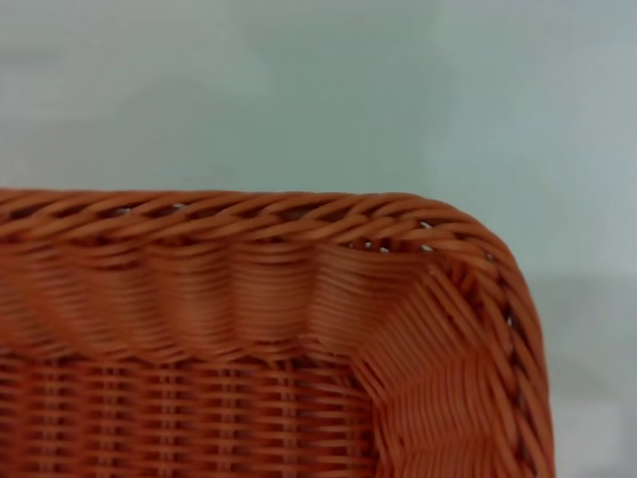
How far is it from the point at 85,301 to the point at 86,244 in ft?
0.106

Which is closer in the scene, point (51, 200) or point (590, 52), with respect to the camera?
point (51, 200)

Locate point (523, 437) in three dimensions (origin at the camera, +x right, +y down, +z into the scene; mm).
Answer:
(56, 56, 172)

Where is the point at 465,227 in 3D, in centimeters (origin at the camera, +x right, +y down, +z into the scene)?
(4.4, -0.4, 18.8)

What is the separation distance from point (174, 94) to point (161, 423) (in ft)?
0.522

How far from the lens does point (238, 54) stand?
31.4 centimetres

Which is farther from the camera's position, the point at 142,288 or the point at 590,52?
the point at 590,52

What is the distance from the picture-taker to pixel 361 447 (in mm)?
252

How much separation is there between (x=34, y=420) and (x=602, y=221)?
276mm

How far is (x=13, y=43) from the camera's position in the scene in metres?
0.307

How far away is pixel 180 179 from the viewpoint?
293 mm

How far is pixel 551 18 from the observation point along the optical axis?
0.335 meters

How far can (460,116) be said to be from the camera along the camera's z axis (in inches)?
12.37

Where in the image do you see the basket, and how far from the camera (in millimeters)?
(250, 224), 189 millimeters

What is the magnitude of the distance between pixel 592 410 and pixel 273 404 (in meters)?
0.145

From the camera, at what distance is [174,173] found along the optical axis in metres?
0.293

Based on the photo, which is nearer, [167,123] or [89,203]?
[89,203]

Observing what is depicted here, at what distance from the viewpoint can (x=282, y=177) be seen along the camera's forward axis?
0.973ft
